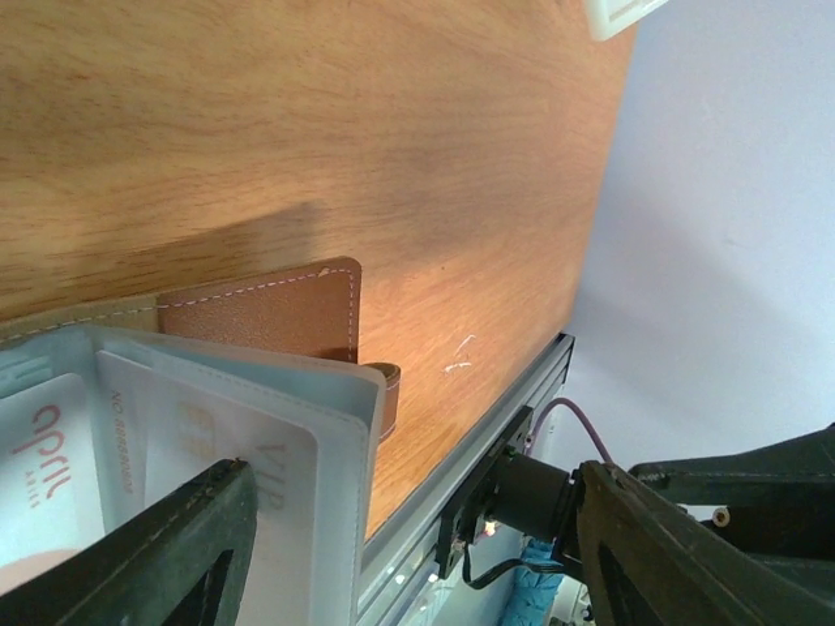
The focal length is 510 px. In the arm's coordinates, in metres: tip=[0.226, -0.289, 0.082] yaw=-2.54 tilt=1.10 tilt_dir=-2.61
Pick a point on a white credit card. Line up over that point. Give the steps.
White credit card: pixel (50, 502)
Spot straight below the gripper: (153, 376)
Error right in the picture ≈ -0.033 m
Error up in the picture ≈ -0.004 m
Picture right, in the arm's axes = (cos(yaw), sin(yaw)) = (cos(-2.54), sin(-2.54)) = (-0.824, -0.566)
Picture up, in the arm's axes = (-sin(yaw), cos(yaw)) = (0.566, -0.824)
Move = error right × picture right + error up × picture up = -0.033 × (-0.824, -0.566) + (-0.004) × (0.566, -0.824) = (0.025, 0.022) m
Target = tip + move = (0.226, -0.289) + (0.025, 0.022) = (0.251, -0.267) m
Length of the move = √(0.025² + 0.022²) = 0.033 m
Lined up to begin with (within 0.02 m)? 0.033 ≥ 0.02, so no
